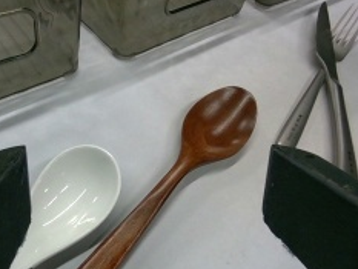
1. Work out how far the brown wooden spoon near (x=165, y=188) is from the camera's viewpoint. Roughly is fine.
The camera is 19 cm from the brown wooden spoon near (x=165, y=188).
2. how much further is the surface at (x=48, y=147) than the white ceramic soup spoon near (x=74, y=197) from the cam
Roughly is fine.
Depth difference is 3 cm.
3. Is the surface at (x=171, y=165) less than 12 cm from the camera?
No
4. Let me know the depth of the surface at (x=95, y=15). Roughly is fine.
The surface at (x=95, y=15) sits about 25 cm away.
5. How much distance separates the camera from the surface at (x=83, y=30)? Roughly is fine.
Its depth is about 27 cm.
